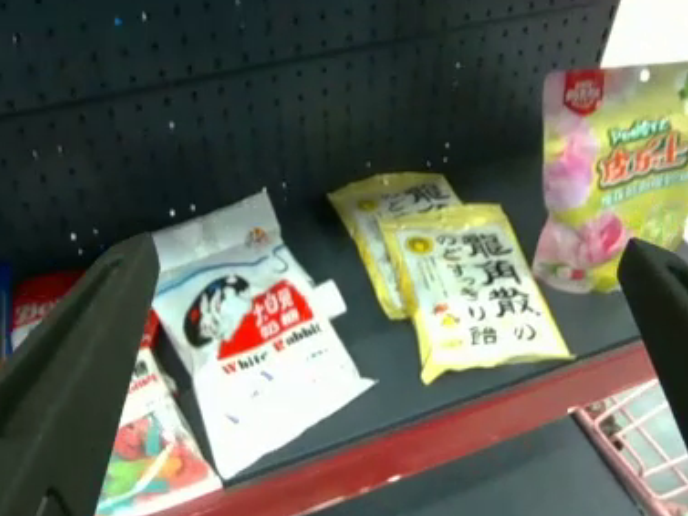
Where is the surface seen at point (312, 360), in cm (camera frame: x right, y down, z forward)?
(-2.5, 8.3, 47.7)

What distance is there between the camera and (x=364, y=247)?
59.0 cm

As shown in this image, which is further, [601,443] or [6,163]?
[601,443]

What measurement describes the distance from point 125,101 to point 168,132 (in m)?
0.047

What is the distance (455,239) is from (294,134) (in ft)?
0.629

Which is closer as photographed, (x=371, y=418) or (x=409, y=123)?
(x=371, y=418)

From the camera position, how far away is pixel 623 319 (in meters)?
0.543

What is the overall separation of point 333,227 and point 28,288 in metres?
0.302

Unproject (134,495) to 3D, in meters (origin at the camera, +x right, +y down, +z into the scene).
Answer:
(-0.149, 0.169, 0.417)

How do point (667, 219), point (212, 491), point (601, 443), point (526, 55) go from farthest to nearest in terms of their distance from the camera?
point (601, 443) → point (526, 55) → point (667, 219) → point (212, 491)

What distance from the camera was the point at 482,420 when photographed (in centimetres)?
49.3

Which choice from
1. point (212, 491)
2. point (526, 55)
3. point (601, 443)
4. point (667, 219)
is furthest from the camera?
point (601, 443)

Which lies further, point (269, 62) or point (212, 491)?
point (269, 62)

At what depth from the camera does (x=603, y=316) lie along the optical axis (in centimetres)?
54.5

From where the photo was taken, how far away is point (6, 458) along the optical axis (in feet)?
0.242

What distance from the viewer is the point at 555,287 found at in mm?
568

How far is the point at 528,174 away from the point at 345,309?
304mm

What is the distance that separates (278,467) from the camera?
44.4 cm

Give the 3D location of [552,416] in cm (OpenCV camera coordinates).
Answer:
(18.4, 14.2, 52.1)

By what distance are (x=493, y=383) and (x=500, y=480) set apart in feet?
1.403

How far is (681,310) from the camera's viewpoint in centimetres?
10.6

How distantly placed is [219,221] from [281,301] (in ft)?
0.342

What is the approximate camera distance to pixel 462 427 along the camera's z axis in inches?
19.26
